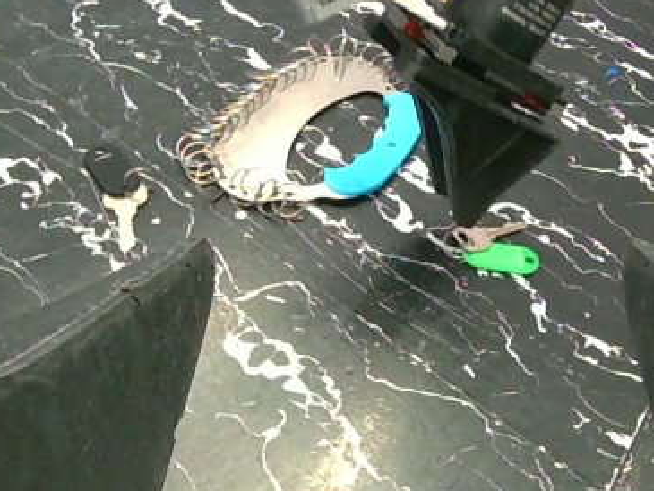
1. The gripper is over the green tag at (504, 257) and must go to the key at (122, 206). Which way across the image should it move, left or right?
left
2. After the wrist spins the camera half a turn around its viewing axis, where would the key at (122, 206) be relative to the green tag at (504, 257): right or left?
right
